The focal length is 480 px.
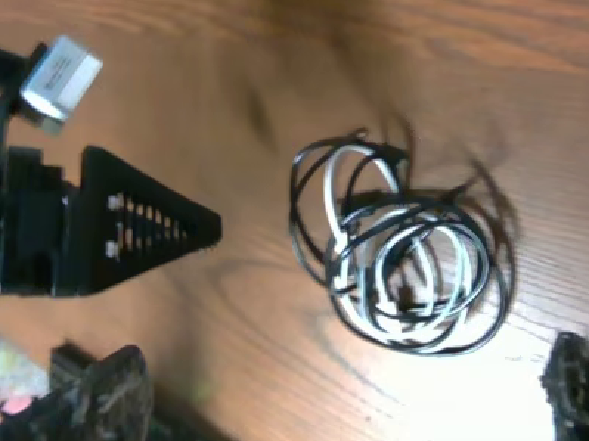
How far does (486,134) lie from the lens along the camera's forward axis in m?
0.303

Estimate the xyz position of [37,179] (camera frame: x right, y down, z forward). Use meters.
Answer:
(-0.111, -0.018, 0.217)

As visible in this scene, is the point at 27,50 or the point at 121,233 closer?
the point at 121,233

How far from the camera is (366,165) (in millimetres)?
356

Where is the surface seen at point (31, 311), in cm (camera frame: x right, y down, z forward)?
(-35.0, 12.3, 67.2)

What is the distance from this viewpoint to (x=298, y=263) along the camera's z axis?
402 millimetres

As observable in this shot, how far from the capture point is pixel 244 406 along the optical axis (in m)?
0.456

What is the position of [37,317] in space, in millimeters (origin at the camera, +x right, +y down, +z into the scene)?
(-339, 129, 665)

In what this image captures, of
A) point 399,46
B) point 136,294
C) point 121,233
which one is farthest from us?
point 136,294

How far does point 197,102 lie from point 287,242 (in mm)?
160

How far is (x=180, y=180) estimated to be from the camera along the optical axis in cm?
47.6

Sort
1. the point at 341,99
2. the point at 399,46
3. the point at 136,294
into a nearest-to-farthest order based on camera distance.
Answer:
the point at 399,46 < the point at 341,99 < the point at 136,294

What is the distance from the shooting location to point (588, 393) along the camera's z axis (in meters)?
0.080

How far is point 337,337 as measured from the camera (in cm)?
38.6

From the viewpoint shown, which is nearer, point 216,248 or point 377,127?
point 377,127

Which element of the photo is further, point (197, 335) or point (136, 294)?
point (136, 294)

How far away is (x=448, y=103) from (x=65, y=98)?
0.229 meters

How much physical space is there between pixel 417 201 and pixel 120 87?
0.350 meters

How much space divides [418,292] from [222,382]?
230 millimetres

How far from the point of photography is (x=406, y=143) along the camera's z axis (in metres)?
0.336

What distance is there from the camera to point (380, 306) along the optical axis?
35.5 cm

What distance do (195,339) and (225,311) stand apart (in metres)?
0.054

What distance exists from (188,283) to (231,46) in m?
0.229
